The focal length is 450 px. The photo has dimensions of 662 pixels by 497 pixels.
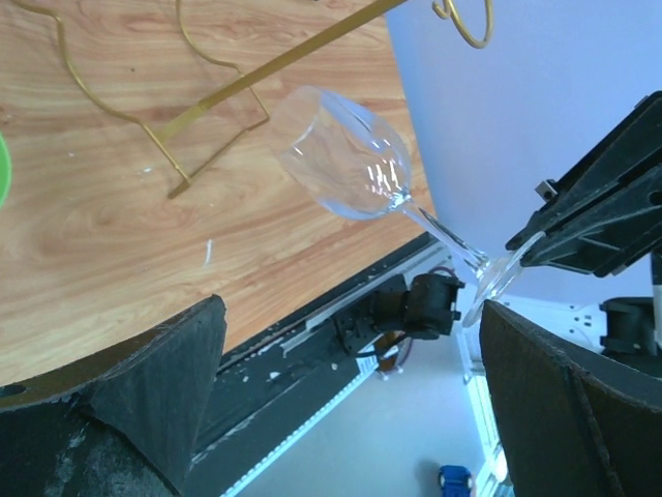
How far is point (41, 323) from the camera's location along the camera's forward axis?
1.232 ft

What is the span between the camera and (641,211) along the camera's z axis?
0.768 feet

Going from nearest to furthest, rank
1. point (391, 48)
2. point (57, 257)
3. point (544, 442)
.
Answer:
point (544, 442) < point (57, 257) < point (391, 48)

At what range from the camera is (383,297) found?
69.1cm

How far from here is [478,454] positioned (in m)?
0.945

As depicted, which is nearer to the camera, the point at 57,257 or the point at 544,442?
the point at 544,442

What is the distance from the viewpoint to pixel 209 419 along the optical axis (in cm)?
47.8

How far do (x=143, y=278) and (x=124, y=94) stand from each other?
0.598 ft

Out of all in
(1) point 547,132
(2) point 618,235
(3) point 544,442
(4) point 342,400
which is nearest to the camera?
(3) point 544,442

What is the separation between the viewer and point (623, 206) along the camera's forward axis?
23.5cm

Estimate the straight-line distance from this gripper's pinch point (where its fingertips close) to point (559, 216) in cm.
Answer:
15.7

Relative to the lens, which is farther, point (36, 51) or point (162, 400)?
point (36, 51)

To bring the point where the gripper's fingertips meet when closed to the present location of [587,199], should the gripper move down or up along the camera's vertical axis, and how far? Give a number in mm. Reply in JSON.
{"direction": "up", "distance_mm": 47}

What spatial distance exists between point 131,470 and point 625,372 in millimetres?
99

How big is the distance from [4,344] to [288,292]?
0.999 feet

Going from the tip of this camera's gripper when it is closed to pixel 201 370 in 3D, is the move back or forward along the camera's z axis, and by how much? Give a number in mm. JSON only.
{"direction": "back", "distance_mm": 23}

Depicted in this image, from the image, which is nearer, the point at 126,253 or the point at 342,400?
the point at 126,253

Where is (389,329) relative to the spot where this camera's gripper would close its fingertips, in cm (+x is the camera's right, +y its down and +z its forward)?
(8.5, 10.7, 54.1)

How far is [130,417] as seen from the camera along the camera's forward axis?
0.086 metres

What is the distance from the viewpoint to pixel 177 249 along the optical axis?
1.561ft

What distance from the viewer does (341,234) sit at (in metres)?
0.683

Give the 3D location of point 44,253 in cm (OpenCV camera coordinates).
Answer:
(-23.9, 0.4, 38.4)

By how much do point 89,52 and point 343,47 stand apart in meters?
0.428

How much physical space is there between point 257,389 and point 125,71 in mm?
370

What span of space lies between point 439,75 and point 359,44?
18.2cm

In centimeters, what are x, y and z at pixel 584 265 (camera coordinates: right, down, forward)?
(15.8, 1.1, 26.9)

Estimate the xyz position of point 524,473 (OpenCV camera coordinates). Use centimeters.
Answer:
(4.7, 5.4, 10.4)
